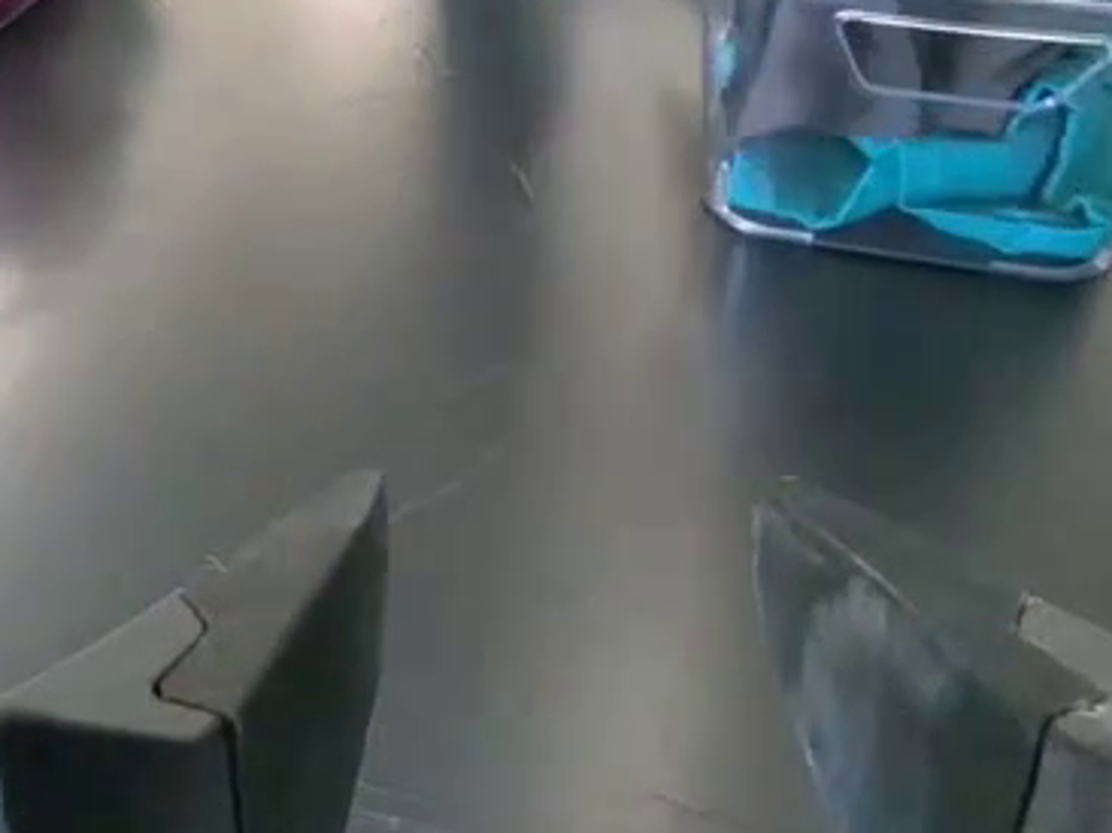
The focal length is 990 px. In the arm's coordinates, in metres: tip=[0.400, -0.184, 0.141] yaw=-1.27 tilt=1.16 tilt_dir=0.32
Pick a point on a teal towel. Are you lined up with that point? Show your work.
Teal towel: at (940, 180)
Going straight down, the gripper lands: below the picture
Gap right in the picture ≈ 0.134 m
Gap up in the picture ≈ 0.210 m
Picture right, in the arm's axes = (cos(yaw), sin(yaw)) = (cos(-1.27), sin(-1.27)) = (0.296, -0.955)
Picture up, in the arm's axes = (-sin(yaw), cos(yaw)) = (0.955, 0.296)
Move = gap right · picture right + gap up · picture up = 0.134 · (0.296, -0.955) + 0.210 · (0.955, 0.296) = (0.240, -0.066) m
Goal = tip + move = (0.400, -0.184) + (0.240, -0.066) = (0.640, -0.250) m
Distance to move = √(0.240² + (-0.066)²) = 0.249 m
Lined up (within 0.02 m)? 0.249 ≥ 0.02, so no
